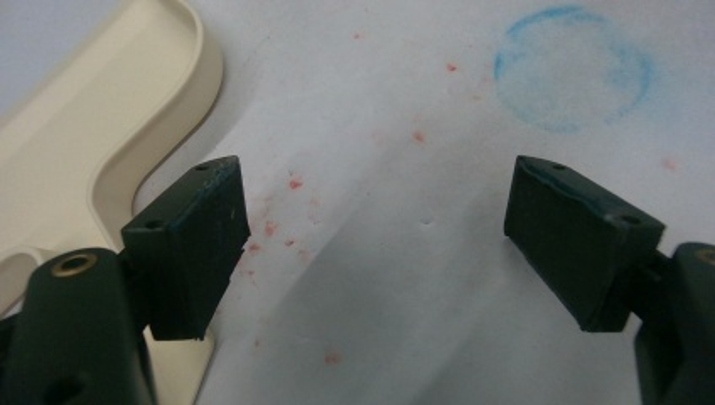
Is it the surface at [660, 179] or the surface at [21, 225] that's farther from the camera?
(A) the surface at [21, 225]
(B) the surface at [660, 179]

(A) the surface at [21, 225]

quick check: the surface at [579, 36] or the surface at [459, 323] closer to cam?
(A) the surface at [579, 36]
(B) the surface at [459, 323]

(B) the surface at [459, 323]

How much extra depth does the surface at [353, 169] have over the surface at [211, 220]?
(A) 0.023 metres
(B) 0.041 metres

(B) 0.041 metres

From the camera, how far is the surface at [147, 238]?
(A) 0.101 metres
(B) 0.069 metres
(C) 0.047 metres
(D) 0.147 metres

(B) 0.069 metres

what's the real distance the surface at [660, 179] to the surface at [147, 238]
(A) 0.129 metres
(B) 0.241 metres

(A) 0.129 metres

